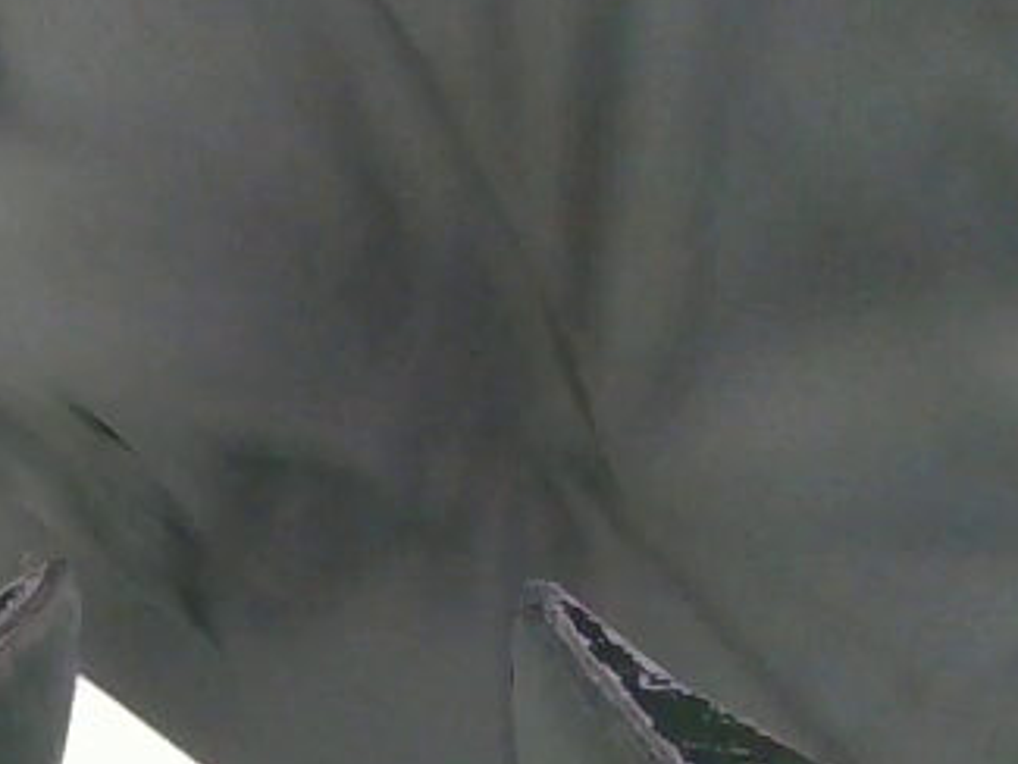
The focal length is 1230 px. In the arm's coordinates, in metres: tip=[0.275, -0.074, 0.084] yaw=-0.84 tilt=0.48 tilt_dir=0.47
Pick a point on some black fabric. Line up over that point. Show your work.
Black fabric: pixel (333, 170)
Spot straight below the gripper: (254, 386)
Error right in the picture ≈ 0.014 m
Error up in the picture ≈ 0.038 m
Picture right, in the arm's axes = (cos(yaw), sin(yaw)) = (cos(-0.84), sin(-0.84)) = (0.667, -0.745)
Picture up, in the arm's axes = (-sin(yaw), cos(yaw)) = (0.745, 0.667)
Move = error right * picture right + error up * picture up = 0.014 * (0.667, -0.745) + 0.038 * (0.745, 0.667) = (0.038, 0.015) m
Target = tip + move = (0.275, -0.074) + (0.038, 0.015) = (0.313, -0.059) m
Distance to move = sqrt(0.038^2 + 0.015^2) = 0.041 m
Lined up before moving (within 0.02 m)? 0.041 >= 0.02, so no
